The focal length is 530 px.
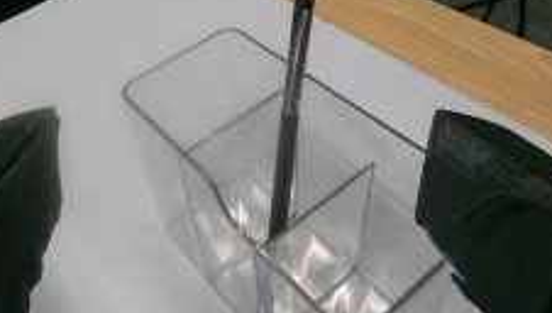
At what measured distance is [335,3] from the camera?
0.447 meters

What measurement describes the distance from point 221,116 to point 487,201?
0.170 m

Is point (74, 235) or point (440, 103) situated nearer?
point (74, 235)

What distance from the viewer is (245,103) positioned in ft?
0.799

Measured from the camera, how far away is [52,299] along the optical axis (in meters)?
0.258

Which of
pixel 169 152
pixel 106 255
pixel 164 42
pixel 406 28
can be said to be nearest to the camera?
pixel 169 152

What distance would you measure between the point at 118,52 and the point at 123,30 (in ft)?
0.092

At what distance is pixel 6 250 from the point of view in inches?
2.74

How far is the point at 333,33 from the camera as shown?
0.391m

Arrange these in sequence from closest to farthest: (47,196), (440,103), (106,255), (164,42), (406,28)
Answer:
(47,196) < (106,255) < (440,103) < (164,42) < (406,28)

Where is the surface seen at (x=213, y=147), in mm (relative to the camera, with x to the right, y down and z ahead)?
(-24, -3, 204)

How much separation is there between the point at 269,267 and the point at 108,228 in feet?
0.457

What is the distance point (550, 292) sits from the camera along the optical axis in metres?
0.077

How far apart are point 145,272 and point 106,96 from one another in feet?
0.464

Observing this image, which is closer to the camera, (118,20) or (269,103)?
(269,103)

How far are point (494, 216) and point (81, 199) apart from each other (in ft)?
0.839

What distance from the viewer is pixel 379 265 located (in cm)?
24.2

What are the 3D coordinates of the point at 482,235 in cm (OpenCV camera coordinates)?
(3.1, 1.2, 9.0)

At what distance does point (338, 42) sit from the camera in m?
0.383

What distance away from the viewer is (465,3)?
1.450 meters

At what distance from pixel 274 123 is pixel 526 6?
4.647 ft

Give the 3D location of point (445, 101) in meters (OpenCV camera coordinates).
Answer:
(0.101, -0.034, 0.341)
